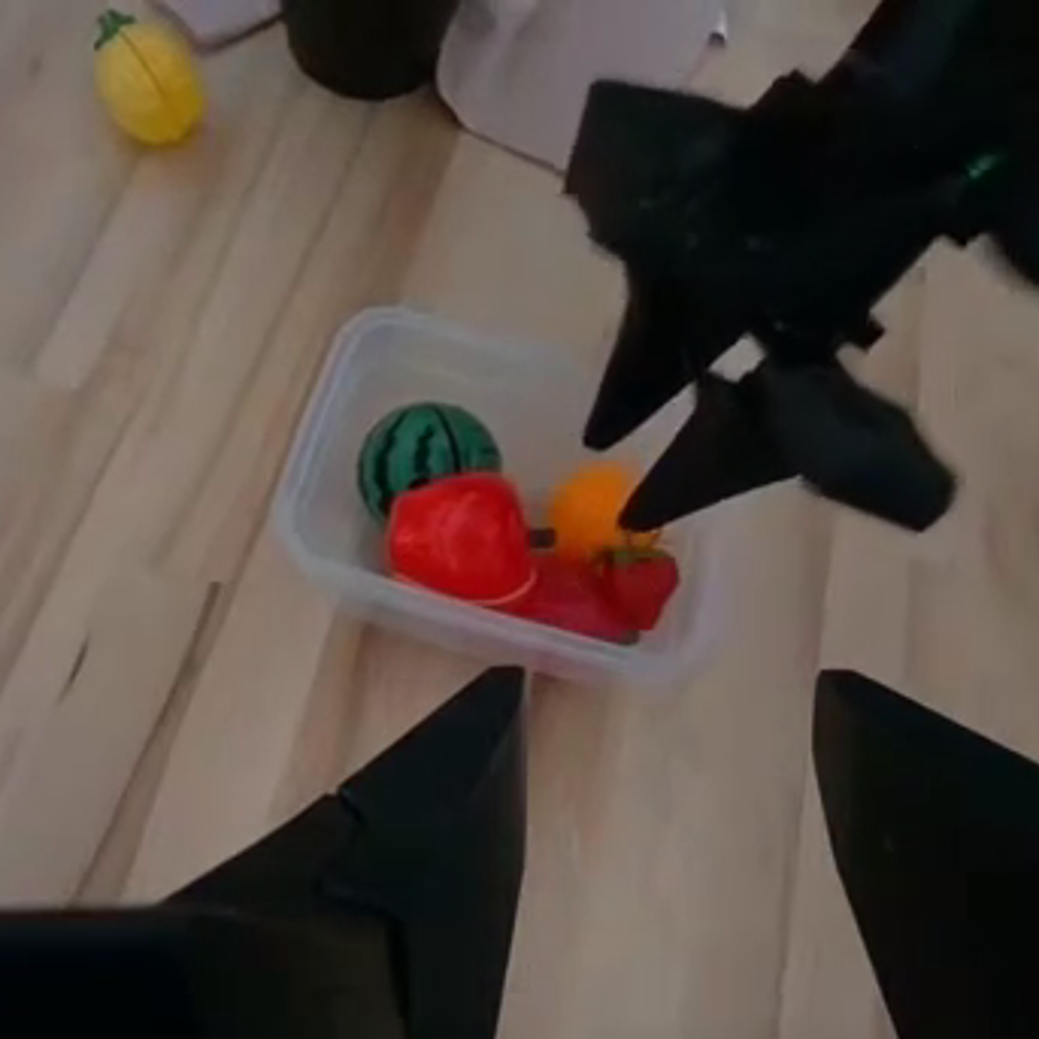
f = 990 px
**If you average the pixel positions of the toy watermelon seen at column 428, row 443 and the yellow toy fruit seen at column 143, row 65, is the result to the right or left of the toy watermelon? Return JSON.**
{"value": "left"}

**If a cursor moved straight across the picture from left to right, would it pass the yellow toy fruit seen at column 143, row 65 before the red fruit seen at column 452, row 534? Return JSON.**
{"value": "yes"}

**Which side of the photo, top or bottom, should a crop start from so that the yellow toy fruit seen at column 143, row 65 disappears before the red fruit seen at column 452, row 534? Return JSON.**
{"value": "top"}

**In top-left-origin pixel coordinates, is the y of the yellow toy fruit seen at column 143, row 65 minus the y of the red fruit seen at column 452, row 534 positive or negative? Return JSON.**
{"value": "negative"}

